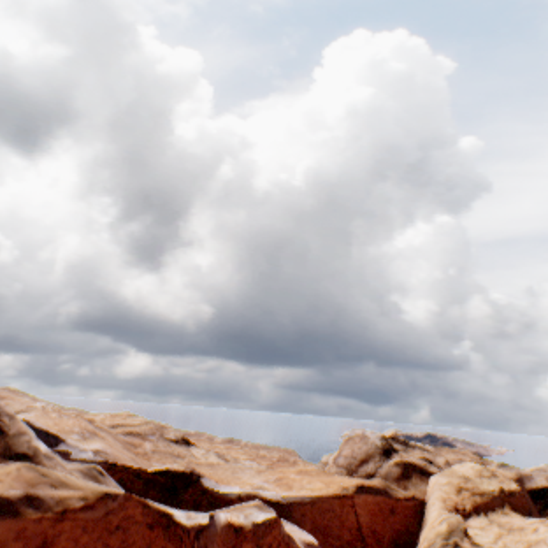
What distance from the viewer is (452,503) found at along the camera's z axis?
3928cm

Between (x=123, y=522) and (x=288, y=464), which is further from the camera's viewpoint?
(x=288, y=464)

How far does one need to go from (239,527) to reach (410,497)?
963 inches

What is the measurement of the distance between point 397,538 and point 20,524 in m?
32.4

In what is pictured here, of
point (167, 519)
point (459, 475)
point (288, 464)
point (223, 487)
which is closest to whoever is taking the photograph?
point (167, 519)

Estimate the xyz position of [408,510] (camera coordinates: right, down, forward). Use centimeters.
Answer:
(808, 1401, 3971)

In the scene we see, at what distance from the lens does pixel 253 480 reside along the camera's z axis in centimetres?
4071

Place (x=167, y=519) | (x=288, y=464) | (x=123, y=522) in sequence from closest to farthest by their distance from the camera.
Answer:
(x=123, y=522) < (x=167, y=519) < (x=288, y=464)

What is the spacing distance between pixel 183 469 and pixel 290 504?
6.31 m

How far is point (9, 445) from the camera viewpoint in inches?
1028

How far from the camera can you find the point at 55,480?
1220 cm

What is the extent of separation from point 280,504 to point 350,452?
25333mm

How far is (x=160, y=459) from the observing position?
44.0 meters

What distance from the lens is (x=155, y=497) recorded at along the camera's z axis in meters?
34.9

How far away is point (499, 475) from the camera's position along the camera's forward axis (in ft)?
148

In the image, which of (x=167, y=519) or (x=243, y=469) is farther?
(x=243, y=469)

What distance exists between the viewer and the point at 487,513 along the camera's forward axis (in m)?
40.1

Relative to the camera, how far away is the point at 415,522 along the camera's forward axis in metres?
39.8

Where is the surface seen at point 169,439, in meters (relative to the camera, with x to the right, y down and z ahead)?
(-8.63, 12.50, 47.92)

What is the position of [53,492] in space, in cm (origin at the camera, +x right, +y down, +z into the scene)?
(-434, 405, 1169)

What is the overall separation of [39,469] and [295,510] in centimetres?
2494

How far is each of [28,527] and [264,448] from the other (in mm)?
64880
